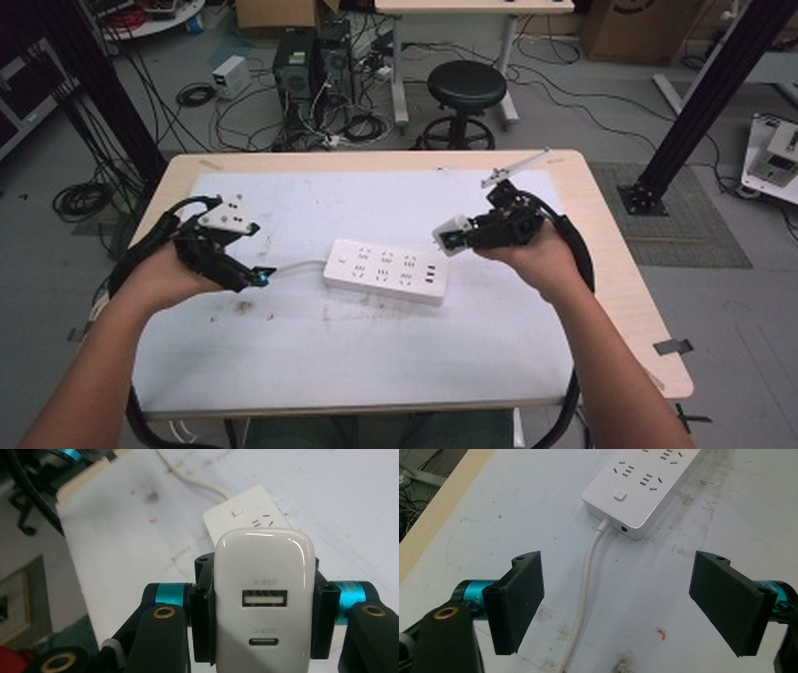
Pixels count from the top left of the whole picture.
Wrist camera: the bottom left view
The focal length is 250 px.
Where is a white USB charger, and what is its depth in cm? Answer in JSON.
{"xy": [263, 604], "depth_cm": 8.6}
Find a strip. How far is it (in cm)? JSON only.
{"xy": [243, 513], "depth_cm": 30.1}
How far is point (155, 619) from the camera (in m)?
0.073
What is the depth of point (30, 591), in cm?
146.7
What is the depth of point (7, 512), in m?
1.994
